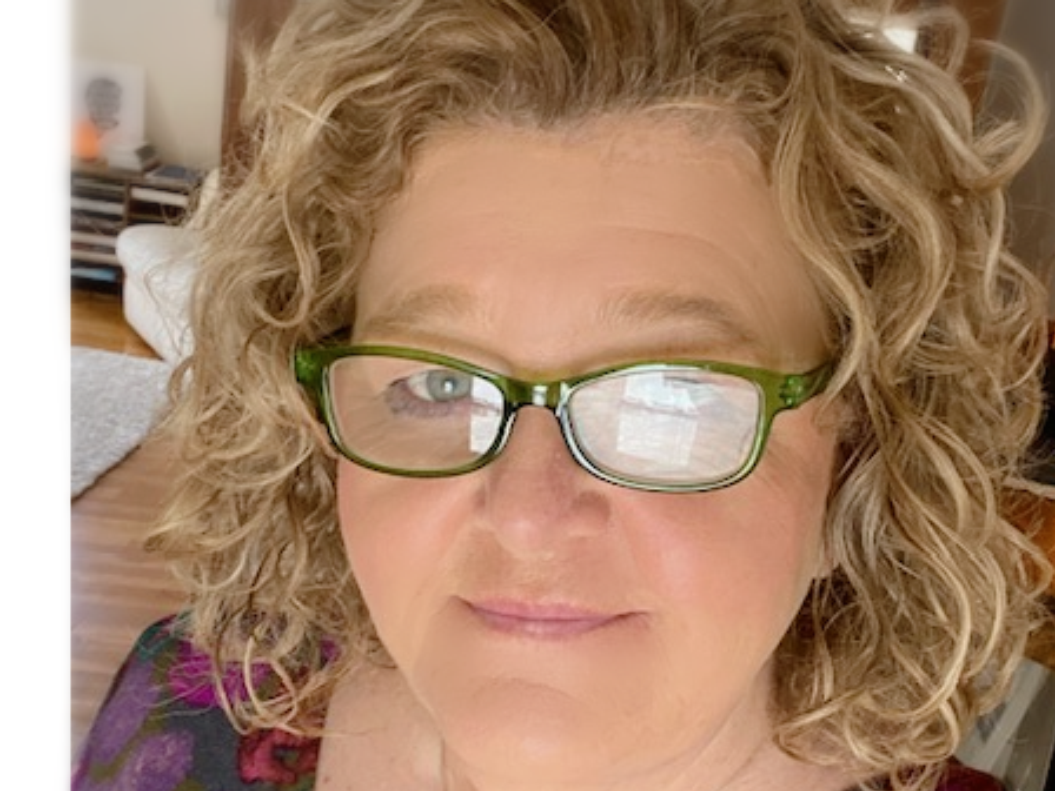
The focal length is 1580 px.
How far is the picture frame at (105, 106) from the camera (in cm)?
161.2
